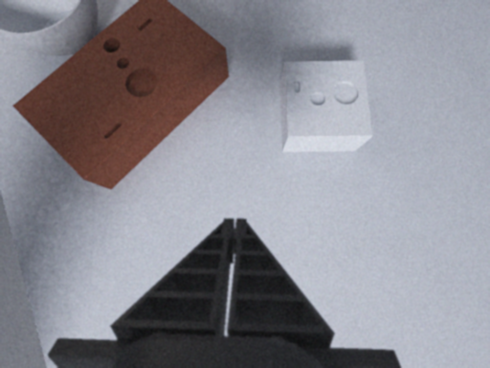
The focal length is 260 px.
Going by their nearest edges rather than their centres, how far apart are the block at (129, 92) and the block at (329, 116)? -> 7.0 cm.
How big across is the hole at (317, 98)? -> 1.7 cm.
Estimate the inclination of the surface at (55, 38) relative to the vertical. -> 7°.
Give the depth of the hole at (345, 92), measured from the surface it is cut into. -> 0.4 cm.
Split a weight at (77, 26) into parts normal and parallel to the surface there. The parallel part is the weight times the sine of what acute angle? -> 82°.
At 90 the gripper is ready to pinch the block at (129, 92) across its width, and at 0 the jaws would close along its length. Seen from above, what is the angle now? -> 48°.
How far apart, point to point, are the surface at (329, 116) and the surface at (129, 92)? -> 22.8 cm.
